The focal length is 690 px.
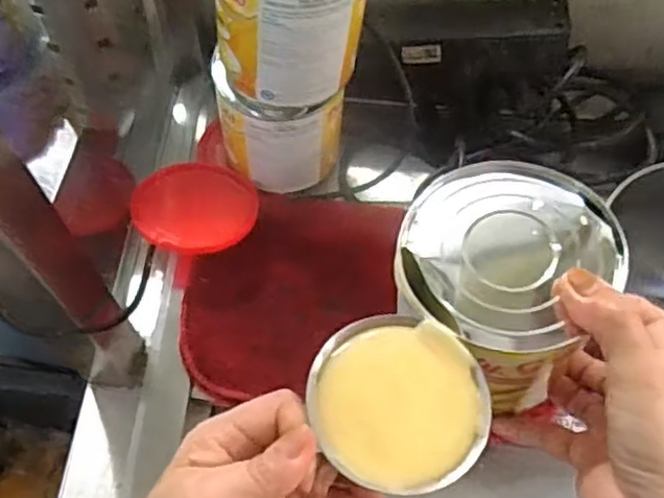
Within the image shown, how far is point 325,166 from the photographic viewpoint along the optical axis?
1.906 feet

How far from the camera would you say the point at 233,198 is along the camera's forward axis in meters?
0.553

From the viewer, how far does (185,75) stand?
2.085 ft

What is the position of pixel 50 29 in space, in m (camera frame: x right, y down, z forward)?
(-0.216, -0.168, 0.518)

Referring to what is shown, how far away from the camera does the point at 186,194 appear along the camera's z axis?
1.801ft

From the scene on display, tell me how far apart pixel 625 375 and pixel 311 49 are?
273mm

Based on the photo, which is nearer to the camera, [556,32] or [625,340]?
[625,340]

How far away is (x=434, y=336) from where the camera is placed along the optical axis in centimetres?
30.1

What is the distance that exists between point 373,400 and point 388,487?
1.38 inches

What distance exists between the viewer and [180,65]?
0.627 metres

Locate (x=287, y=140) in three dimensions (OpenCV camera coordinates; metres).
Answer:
(-0.034, -0.081, 0.512)

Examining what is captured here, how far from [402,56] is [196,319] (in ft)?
0.898

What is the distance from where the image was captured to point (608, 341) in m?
0.294

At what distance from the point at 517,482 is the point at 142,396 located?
0.950 ft

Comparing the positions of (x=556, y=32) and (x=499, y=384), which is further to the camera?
(x=556, y=32)

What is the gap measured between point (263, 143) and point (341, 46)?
0.100 m

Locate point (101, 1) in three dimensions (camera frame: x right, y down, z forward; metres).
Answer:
(-0.179, -0.192, 0.526)

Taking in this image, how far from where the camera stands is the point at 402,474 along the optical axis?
280mm

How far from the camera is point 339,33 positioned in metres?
0.440

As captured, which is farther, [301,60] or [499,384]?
[301,60]

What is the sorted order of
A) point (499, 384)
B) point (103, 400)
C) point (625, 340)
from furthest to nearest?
1. point (103, 400)
2. point (499, 384)
3. point (625, 340)

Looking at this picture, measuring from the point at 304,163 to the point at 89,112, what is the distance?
217 millimetres

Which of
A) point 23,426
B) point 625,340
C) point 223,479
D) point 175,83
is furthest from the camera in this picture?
point 23,426
